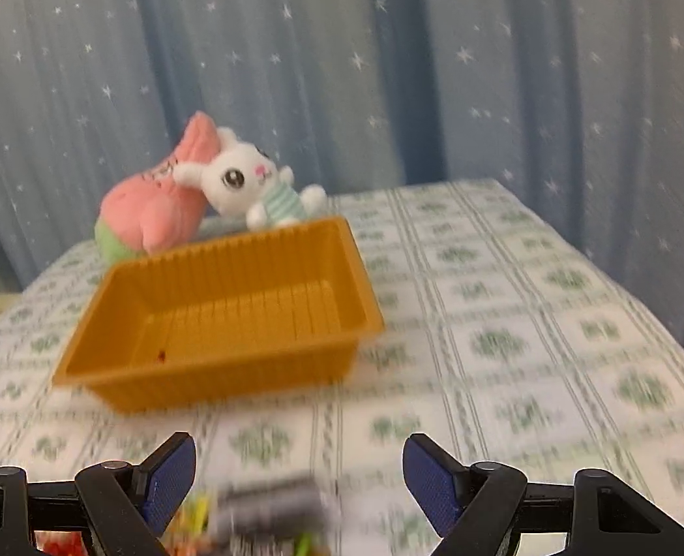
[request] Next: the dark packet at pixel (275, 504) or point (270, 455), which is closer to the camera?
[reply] dark packet at pixel (275, 504)
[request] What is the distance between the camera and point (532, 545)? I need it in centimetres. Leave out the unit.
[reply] 21.7
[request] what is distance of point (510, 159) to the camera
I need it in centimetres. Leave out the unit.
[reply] 82.7
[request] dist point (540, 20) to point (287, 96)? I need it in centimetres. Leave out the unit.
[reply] 48.9
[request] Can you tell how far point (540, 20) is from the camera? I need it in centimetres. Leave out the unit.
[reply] 72.3
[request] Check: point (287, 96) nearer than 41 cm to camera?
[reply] no
